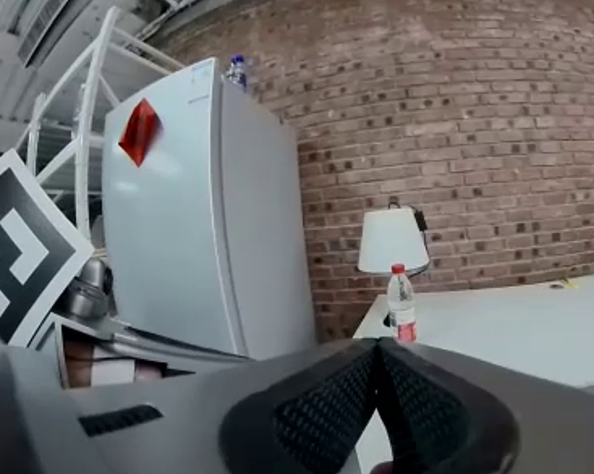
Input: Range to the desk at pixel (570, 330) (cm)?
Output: around 35.1cm
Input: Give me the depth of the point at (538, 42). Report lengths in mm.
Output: around 561mm
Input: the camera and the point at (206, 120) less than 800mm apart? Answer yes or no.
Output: yes
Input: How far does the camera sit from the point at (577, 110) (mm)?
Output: around 533mm
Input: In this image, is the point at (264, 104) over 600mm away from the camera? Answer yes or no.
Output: yes
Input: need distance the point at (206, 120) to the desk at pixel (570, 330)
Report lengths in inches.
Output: around 41.2in
